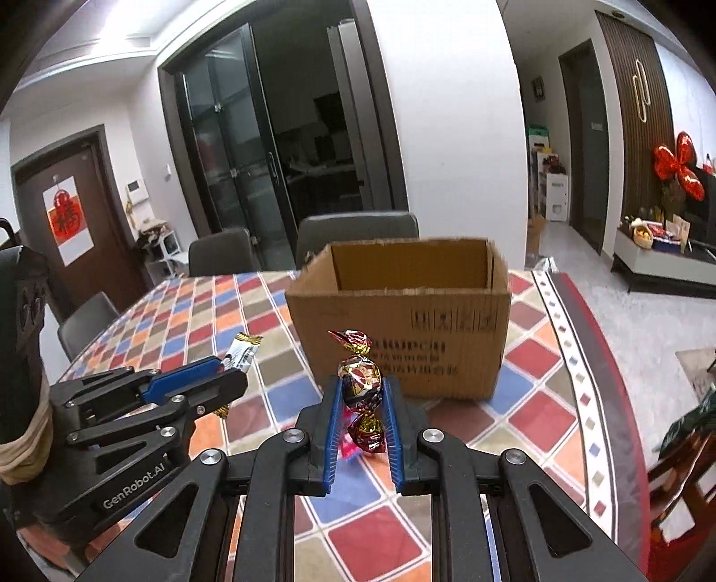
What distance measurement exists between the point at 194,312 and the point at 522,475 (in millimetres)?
784

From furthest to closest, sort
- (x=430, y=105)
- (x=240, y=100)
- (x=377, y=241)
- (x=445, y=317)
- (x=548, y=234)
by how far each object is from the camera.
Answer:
(x=548, y=234), (x=240, y=100), (x=430, y=105), (x=377, y=241), (x=445, y=317)

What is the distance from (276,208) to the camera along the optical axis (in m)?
1.62

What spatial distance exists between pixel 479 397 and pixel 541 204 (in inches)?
139.27

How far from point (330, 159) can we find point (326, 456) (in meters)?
1.87

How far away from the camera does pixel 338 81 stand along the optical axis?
116.0cm

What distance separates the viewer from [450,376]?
286 mm

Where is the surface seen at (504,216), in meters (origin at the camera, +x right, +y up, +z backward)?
(0.680, 0.440, -1.149)

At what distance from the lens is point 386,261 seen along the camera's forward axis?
38.9cm

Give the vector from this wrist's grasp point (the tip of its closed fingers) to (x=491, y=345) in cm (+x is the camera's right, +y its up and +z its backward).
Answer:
(12.5, 0.0, -11.8)

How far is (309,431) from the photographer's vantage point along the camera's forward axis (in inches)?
3.20

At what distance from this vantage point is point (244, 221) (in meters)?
1.74

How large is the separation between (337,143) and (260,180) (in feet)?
1.79

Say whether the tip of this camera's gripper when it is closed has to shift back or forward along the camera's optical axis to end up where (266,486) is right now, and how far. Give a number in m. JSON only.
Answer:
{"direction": "back", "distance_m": 0.075}

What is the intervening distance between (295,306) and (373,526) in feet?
0.79

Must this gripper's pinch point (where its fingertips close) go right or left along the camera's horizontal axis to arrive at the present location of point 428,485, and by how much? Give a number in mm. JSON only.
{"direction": "right", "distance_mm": 17}

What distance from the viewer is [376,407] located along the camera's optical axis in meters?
0.12

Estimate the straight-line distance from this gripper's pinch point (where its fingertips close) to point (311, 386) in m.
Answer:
0.27

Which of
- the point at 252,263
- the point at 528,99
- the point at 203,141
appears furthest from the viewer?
the point at 528,99

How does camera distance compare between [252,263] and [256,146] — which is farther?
[256,146]

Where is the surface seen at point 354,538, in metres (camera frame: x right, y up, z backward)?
(-0.007, -0.217, -0.194)

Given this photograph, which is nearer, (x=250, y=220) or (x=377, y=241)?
(x=377, y=241)

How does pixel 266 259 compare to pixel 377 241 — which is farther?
pixel 266 259

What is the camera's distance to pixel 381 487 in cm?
23.8

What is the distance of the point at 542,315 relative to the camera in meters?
0.40

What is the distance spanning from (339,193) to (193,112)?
4.161 ft

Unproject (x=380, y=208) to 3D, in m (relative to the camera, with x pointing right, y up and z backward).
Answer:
(0.104, 0.569, -1.503)
